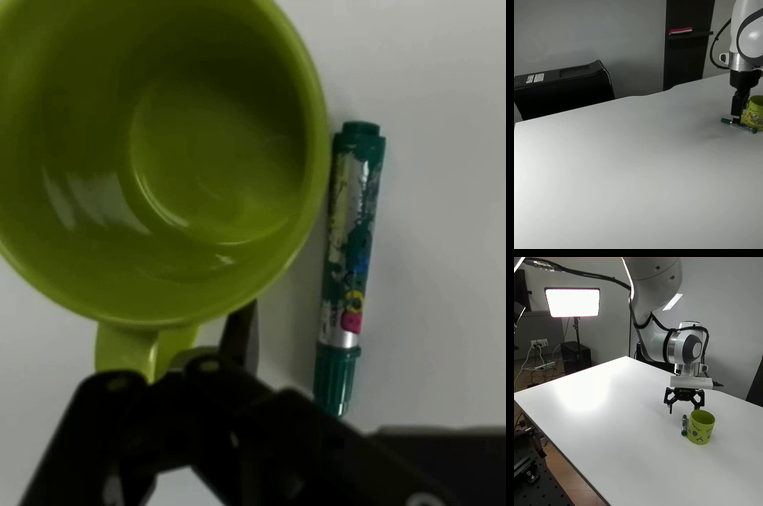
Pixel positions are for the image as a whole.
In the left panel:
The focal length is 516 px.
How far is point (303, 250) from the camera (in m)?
0.214
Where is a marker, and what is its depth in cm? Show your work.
Position in the image: (350, 238)
Opposite edges: (323, 266), (368, 270)
Apparent span = sqrt((368 - 323)**2 + (270 - 266)**2) = 45 px
Physical span ~ 1.8 cm
Distance from the camera = focal length * physical span / apparent span = 516 * 1.8 / 45 = 20.6 cm
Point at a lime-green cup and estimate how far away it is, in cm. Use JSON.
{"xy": [152, 168], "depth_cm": 20.4}
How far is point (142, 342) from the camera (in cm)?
14.9
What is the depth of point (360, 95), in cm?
20.2
